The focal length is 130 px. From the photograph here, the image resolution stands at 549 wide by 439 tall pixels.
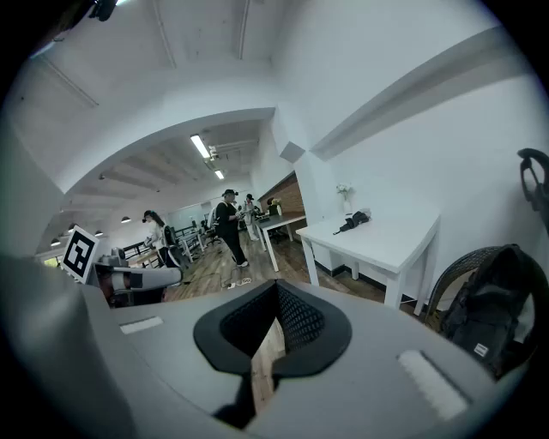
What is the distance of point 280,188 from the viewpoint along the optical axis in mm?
3154

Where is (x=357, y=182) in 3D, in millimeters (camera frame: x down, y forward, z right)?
(-293, 991, 699)

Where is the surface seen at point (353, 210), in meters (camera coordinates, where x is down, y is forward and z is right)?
(-0.053, 1.107, 0.728)

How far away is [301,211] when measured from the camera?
2324 mm

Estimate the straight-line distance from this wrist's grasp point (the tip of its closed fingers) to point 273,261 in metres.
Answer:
1.888

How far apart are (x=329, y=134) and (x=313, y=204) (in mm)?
763

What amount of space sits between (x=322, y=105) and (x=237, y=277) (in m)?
2.545

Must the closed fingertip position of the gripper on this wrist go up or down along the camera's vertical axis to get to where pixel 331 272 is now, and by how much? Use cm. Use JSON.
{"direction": "down", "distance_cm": 62.0}

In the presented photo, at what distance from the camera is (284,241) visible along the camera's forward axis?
3281mm

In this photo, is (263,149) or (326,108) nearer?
(326,108)

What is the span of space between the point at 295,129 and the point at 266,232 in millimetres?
1374

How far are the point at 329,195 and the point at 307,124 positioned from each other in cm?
78.5

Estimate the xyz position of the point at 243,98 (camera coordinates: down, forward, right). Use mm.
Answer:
(-1370, 1164, -384)

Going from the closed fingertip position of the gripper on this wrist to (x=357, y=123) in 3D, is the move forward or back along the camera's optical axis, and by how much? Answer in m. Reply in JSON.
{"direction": "forward", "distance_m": 0.673}

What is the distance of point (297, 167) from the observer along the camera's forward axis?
160.2 centimetres

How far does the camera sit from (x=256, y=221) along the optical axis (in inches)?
100.00

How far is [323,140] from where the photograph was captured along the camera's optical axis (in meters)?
1.054

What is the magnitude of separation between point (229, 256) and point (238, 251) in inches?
37.72

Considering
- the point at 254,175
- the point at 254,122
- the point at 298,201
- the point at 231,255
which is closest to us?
the point at 298,201

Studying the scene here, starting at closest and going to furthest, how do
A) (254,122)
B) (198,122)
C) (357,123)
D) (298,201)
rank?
(357,123), (198,122), (298,201), (254,122)

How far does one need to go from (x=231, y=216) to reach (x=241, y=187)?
3232 millimetres

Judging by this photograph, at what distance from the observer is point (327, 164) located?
1.293m

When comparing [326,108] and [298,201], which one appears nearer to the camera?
[326,108]

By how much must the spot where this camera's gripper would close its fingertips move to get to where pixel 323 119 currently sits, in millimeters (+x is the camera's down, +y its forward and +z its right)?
(-869, 799, 408)

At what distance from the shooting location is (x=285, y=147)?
138.8cm

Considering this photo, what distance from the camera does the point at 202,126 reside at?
124.4cm

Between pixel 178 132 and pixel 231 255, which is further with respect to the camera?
pixel 231 255
